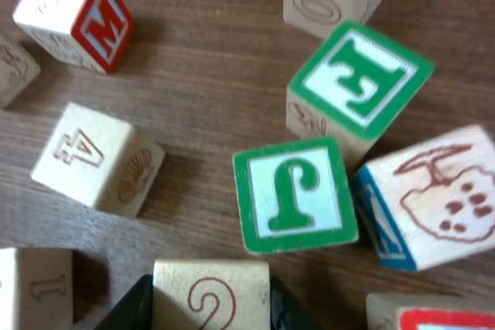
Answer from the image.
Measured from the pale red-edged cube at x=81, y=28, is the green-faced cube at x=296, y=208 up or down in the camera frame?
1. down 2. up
1. down
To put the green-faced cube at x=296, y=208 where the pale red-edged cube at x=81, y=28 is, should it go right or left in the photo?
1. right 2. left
2. left
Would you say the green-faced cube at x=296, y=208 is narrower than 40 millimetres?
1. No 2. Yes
2. Yes
